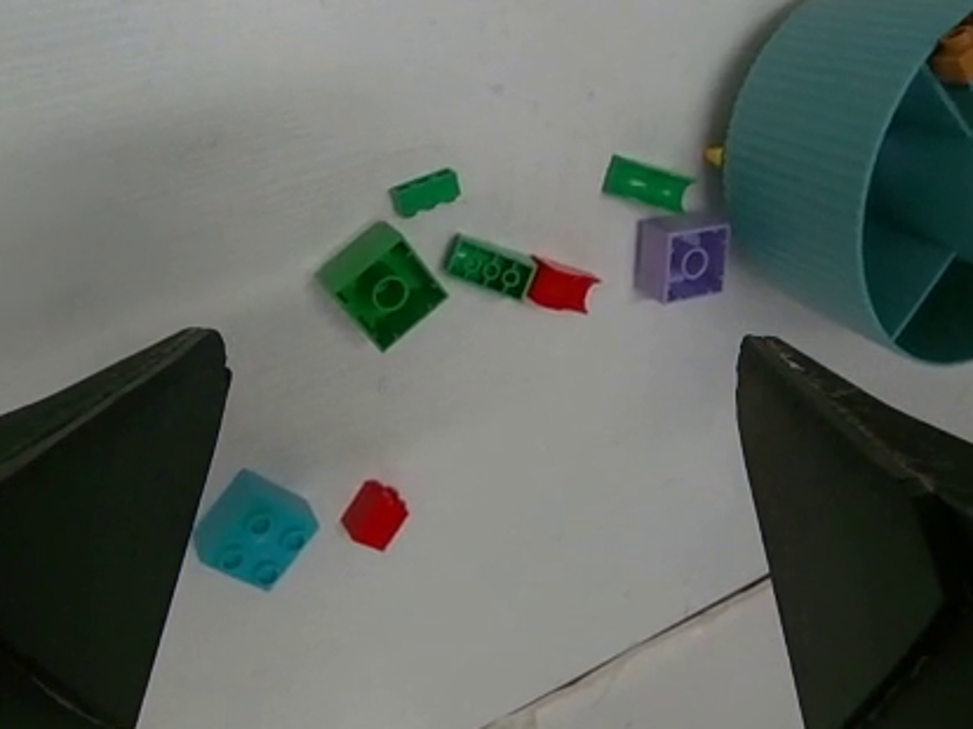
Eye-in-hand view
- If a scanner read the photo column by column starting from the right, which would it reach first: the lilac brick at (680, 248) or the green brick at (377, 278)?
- the lilac brick
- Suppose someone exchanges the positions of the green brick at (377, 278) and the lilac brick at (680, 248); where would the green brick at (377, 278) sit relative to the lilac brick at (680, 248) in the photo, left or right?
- right
